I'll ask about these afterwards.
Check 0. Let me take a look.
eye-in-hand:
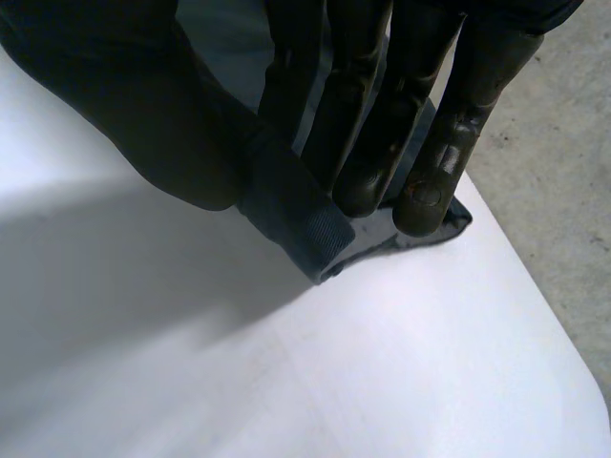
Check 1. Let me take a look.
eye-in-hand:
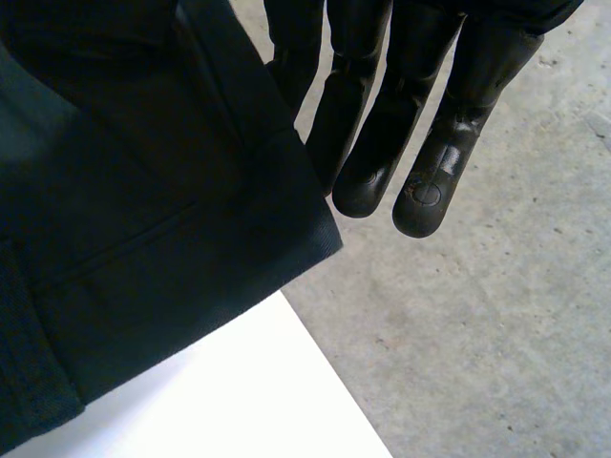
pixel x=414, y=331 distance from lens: 0.65 meters.
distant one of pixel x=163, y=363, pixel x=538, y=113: Pixel x=538, y=113.
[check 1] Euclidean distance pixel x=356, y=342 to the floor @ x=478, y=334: 0.21 meters.
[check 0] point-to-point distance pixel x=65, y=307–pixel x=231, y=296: 0.08 meters.
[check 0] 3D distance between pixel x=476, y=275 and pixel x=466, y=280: 0.04 meters.
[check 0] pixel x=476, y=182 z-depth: 0.63 meters.
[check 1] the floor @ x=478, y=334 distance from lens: 0.62 meters.
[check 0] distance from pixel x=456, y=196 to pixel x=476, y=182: 0.12 meters.
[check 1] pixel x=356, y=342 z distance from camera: 0.69 meters.
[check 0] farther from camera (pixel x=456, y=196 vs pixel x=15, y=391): Pixel x=456, y=196.
